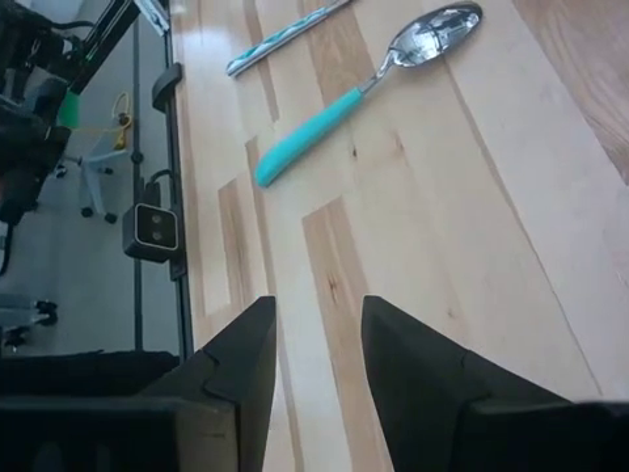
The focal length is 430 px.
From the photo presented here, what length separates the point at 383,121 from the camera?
288 millimetres

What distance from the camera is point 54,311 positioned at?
2614mm

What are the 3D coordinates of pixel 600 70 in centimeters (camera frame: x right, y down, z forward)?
(13.6, -7.9, 21.5)

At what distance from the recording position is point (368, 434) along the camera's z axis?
0.243m

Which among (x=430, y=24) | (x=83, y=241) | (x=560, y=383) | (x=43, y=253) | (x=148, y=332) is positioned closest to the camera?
(x=560, y=383)

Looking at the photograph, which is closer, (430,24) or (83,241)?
(430,24)

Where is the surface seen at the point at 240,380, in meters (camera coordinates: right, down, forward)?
(-0.011, 0.022, 0.063)

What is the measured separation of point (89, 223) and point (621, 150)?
282.4 centimetres

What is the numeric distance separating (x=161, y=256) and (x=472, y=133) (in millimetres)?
277

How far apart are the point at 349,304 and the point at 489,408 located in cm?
21.5

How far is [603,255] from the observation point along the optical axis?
197 mm

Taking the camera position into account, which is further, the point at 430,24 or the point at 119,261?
the point at 119,261

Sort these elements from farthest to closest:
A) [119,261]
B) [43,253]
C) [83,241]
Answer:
1. [43,253]
2. [83,241]
3. [119,261]

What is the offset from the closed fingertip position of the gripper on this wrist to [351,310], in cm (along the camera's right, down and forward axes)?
(2.2, 2.7, 16.0)

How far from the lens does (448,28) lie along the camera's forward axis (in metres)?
0.266

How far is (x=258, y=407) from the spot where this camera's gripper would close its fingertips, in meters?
0.038

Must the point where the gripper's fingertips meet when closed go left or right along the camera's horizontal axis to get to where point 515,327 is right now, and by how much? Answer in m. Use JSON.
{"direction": "right", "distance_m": 0.094}

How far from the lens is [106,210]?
8.034 feet

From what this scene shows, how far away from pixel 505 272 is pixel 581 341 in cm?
4.4

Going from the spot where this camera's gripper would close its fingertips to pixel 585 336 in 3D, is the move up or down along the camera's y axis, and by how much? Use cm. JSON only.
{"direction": "down", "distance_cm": 2.4}

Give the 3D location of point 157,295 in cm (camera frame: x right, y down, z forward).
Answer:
(-71.8, 27.3, 189.2)

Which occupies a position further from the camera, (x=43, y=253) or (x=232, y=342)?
(x=43, y=253)

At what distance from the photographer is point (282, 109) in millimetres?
357

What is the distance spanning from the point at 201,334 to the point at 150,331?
1681 millimetres

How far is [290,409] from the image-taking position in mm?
281

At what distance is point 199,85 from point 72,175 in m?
2.954

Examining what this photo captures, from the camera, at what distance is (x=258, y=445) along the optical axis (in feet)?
0.254
